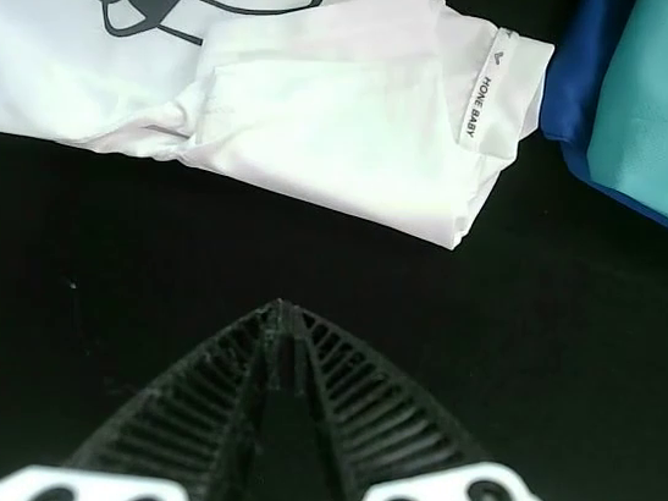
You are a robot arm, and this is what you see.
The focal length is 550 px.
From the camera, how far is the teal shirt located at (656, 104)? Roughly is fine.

24 centimeters

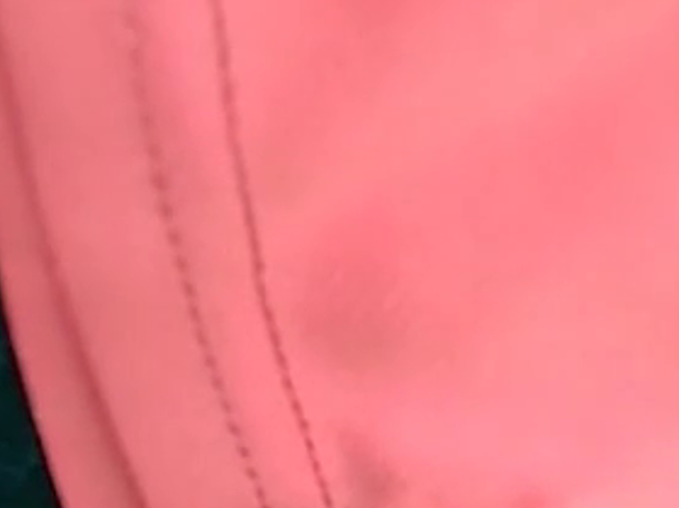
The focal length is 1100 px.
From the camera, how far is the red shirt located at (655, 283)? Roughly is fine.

13 centimeters

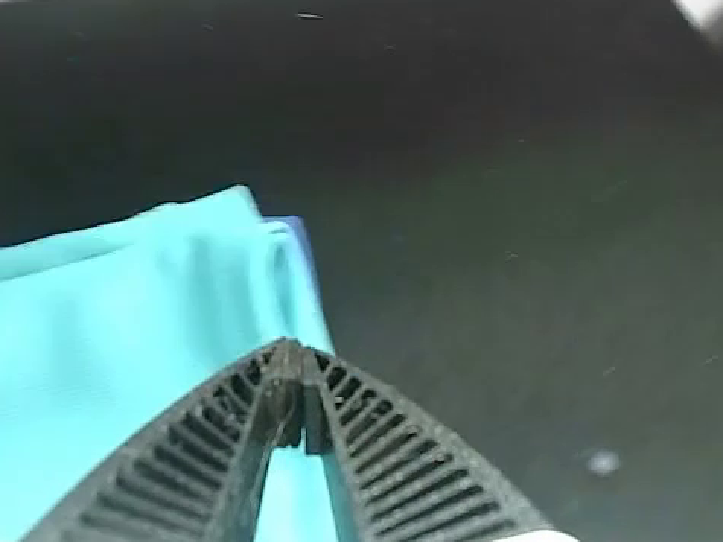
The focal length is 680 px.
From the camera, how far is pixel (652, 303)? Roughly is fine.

26 centimeters

